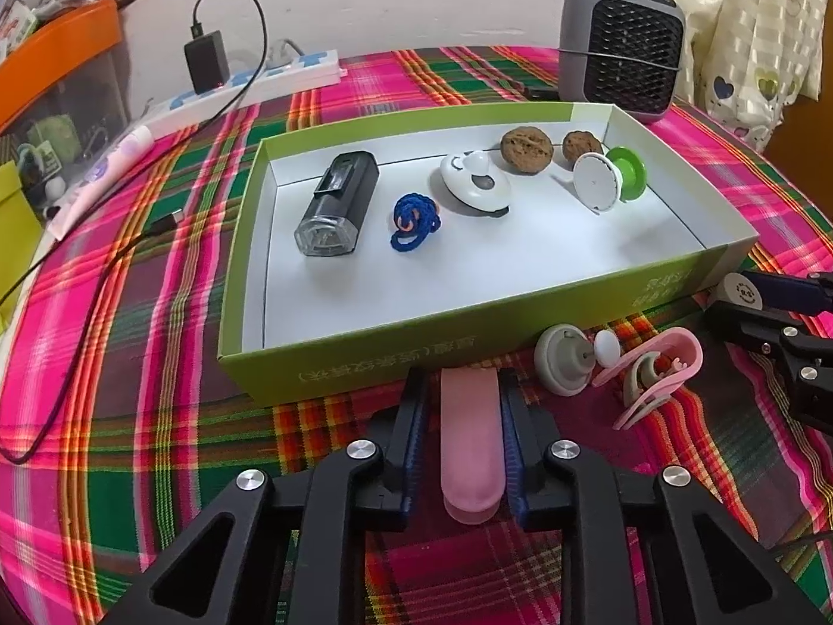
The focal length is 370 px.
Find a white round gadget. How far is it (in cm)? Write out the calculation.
Pixel: (562, 353)
Opposite edges: (551, 392), (576, 327)
Size in pixels = sqrt((576 - 551)^2 + (392 - 327)^2) = 70 px
Actual size ≈ 2.4 cm
Distance = focal length * actual size / size in pixels = 370 * 2.4 / 70 = 12.7 cm
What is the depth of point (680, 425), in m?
0.12
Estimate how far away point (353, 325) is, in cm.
14.1
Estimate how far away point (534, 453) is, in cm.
7.8
